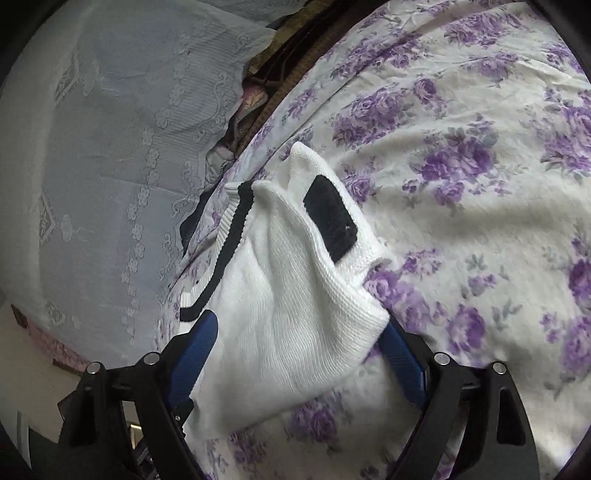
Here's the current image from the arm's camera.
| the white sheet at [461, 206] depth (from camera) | 8 centimeters. |
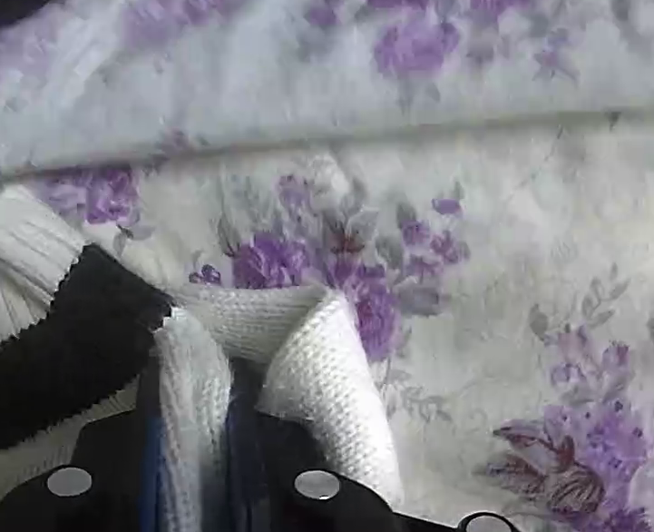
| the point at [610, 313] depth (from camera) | 8 centimeters. |
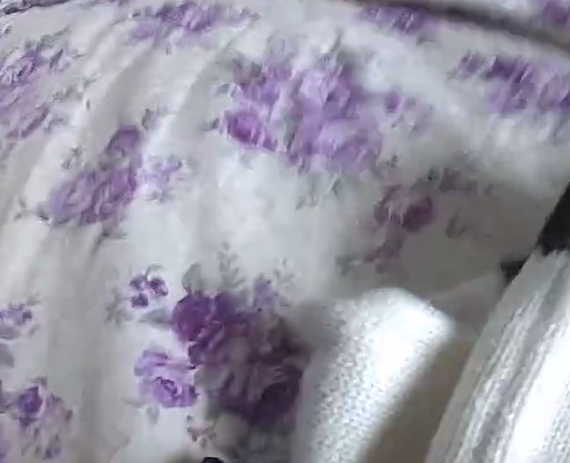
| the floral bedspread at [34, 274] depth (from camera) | 16 centimeters. |
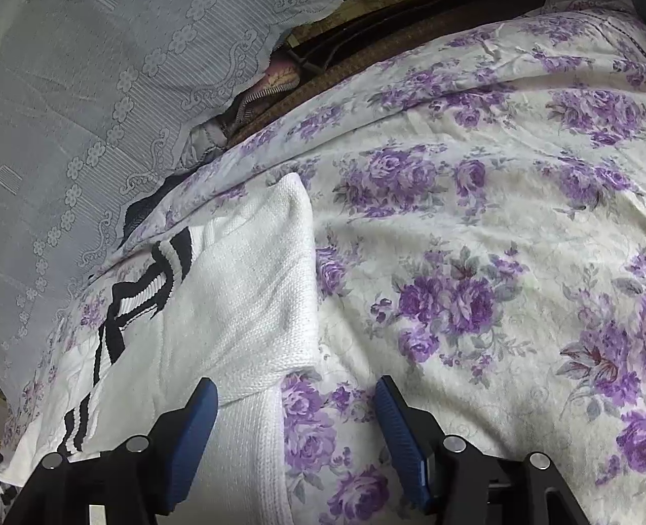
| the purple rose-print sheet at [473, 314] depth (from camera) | 10 centimeters. |
